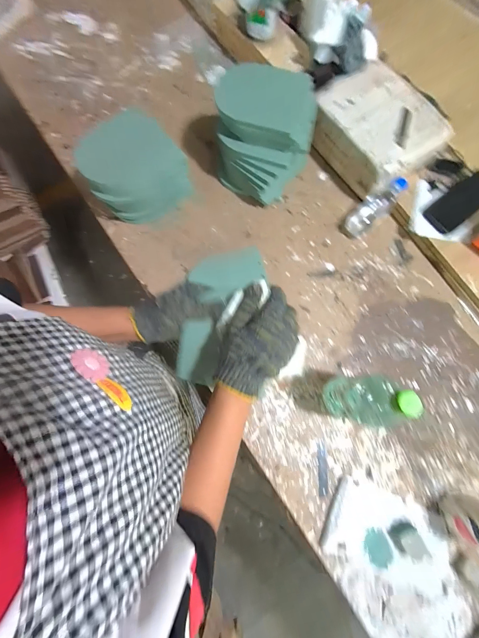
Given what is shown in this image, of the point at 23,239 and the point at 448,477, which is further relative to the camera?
the point at 23,239

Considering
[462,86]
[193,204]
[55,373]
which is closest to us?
[55,373]

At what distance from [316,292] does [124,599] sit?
1.738ft

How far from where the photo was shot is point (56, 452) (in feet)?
0.573

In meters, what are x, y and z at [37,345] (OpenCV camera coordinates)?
(-0.179, 0.024, 0.233)

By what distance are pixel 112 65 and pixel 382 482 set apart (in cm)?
123.2

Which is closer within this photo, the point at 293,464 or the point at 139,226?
the point at 293,464

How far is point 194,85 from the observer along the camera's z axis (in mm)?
710

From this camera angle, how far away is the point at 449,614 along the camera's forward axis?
1.510 ft

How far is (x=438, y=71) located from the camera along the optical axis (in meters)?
0.680

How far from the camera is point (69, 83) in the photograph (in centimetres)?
73.6

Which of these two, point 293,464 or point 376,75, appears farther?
point 376,75

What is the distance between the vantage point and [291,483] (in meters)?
0.489

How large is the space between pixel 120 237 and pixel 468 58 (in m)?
0.983

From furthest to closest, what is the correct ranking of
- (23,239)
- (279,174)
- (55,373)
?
(23,239) > (279,174) > (55,373)

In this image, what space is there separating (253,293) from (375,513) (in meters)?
0.473

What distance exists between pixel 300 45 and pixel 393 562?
3.613ft

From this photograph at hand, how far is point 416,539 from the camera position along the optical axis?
1.500 ft

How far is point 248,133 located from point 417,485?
0.755 meters

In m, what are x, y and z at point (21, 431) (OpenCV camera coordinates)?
(-0.137, 0.070, 0.165)

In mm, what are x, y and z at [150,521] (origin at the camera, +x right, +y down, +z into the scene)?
(-78, 177, 228)

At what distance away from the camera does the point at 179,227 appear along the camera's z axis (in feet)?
1.989

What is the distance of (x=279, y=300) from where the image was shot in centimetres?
34.2
